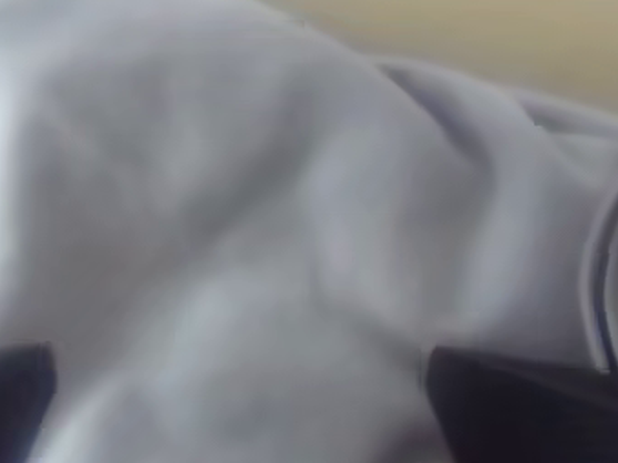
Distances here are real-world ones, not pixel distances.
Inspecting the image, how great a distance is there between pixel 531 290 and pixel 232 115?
0.079 metres

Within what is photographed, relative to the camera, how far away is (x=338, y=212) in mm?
143

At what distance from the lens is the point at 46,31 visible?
15.6 cm

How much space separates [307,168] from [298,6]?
9.6 cm

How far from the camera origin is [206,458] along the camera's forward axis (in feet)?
0.387

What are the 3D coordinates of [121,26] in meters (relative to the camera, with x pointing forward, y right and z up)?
(0.153, -0.049, 0.054)

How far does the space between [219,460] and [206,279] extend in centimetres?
4.3

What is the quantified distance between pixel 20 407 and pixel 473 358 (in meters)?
0.072

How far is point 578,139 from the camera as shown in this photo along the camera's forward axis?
126 millimetres

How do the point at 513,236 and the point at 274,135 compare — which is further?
the point at 274,135

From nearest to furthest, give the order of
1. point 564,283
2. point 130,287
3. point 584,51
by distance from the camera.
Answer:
point 564,283
point 130,287
point 584,51

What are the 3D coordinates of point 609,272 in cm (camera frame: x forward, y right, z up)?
(11.4, 6.0, -0.9)

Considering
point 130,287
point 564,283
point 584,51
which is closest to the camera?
point 564,283

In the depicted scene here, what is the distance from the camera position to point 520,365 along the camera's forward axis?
86 mm

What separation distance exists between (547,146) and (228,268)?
7.6cm

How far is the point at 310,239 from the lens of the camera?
5.64 inches

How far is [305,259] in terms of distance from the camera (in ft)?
0.468

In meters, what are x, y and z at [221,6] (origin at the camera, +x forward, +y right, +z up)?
(0.155, -0.022, 0.059)

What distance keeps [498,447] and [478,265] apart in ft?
0.140

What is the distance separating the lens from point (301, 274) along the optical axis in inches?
5.57

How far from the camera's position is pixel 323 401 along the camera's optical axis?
0.399 ft

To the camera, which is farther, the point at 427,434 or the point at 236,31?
the point at 236,31

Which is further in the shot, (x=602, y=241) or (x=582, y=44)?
(x=582, y=44)
